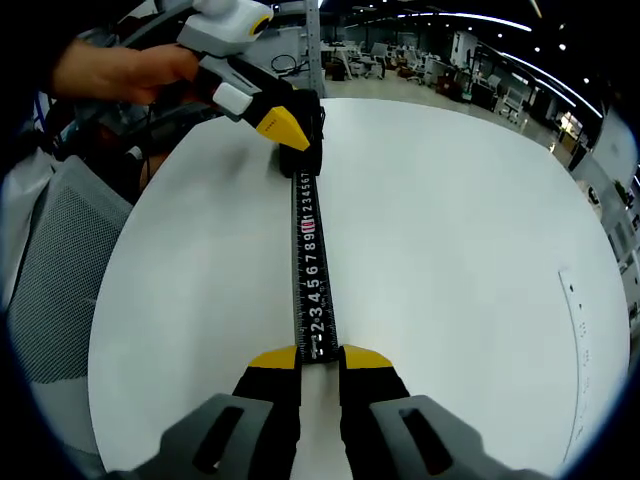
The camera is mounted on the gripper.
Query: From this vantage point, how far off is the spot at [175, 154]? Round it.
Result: approx. 12 inches
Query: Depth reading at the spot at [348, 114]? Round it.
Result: approx. 13 inches
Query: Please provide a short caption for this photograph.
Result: Two grippers hold an extended measuring tape over a table in an office.
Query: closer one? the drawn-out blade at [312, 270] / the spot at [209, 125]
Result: the drawn-out blade at [312, 270]
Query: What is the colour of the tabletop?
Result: White
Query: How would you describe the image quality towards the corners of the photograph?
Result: The corners are dark, with the heavy vignetting and curved distortion typical of a wide-angle lens.
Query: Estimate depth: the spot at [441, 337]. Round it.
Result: approx. 5 inches
